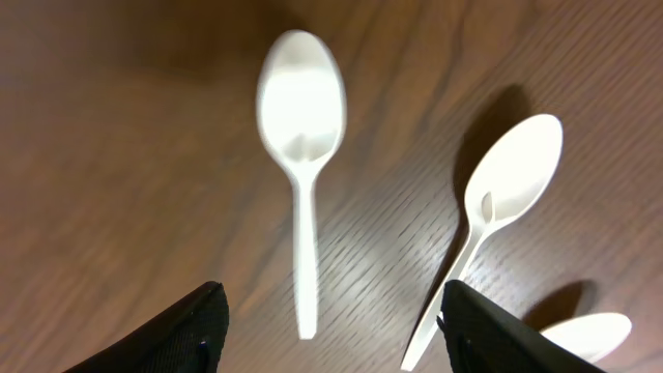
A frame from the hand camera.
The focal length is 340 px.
Which way should I jog the tool to line it up with the white plastic spoon located at [300, 104], left or right?
Answer: left
how far till the fingertips are even with the white plastic spoon located at [300, 104]
Use inches. Leave out the unit.
Answer: 3.2
In the gripper's camera frame: up or down to point at the white plastic spoon located at [300, 104]?
Answer: up
